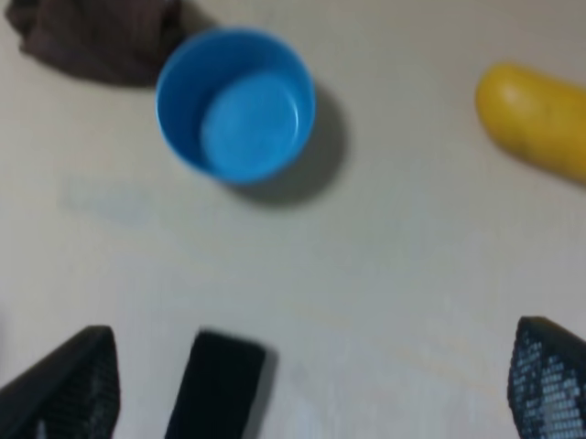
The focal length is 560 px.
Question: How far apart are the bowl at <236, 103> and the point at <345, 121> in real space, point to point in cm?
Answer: 8.8

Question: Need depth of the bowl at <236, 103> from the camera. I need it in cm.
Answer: 44.4

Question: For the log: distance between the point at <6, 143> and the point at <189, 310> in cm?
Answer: 19.8

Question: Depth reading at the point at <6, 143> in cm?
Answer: 44.8

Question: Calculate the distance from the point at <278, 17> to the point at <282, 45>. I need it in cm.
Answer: 5.5

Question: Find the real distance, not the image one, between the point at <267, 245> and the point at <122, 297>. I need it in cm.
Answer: 11.9

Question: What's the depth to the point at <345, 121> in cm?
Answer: 44.3

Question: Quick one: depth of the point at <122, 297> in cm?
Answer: 43.4

